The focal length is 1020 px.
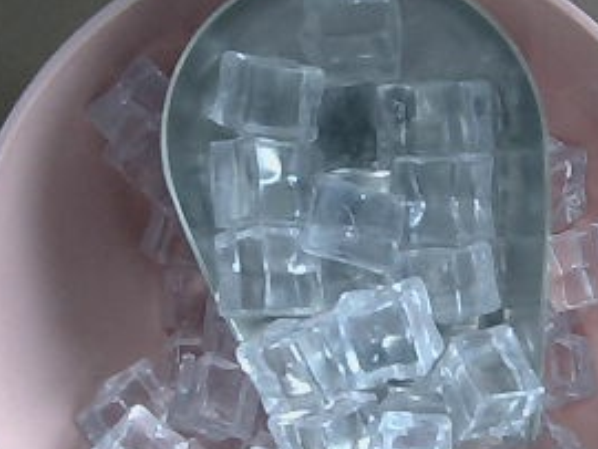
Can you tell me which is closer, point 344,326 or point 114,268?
point 344,326

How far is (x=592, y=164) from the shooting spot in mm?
308

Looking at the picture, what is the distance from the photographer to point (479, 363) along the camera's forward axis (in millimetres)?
272

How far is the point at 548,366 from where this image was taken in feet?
1.035

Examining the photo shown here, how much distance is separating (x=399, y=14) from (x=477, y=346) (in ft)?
0.295

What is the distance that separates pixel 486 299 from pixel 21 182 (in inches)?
5.05

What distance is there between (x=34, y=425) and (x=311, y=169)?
0.104 m

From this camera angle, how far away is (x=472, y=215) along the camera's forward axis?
27.7 cm

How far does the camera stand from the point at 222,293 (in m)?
0.278

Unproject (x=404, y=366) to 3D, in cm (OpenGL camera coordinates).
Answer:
(2.8, -3.8, -27.0)

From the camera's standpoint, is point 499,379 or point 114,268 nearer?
point 499,379

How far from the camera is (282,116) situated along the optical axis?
0.275m

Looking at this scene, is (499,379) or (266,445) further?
(266,445)

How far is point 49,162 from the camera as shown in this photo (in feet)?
0.944

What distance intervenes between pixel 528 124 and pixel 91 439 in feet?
0.512

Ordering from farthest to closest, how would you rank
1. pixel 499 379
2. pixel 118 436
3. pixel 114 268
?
pixel 114 268, pixel 118 436, pixel 499 379

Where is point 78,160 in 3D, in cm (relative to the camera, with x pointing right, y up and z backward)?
(-6.3, 1.8, -30.0)

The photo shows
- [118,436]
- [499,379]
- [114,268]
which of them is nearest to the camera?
[499,379]

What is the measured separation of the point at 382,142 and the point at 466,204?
2.8 centimetres

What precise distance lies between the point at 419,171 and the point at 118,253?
10.8cm

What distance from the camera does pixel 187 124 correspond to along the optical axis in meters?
0.271

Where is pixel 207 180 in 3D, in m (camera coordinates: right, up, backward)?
(-0.024, 0.012, -0.277)

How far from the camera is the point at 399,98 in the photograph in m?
0.274
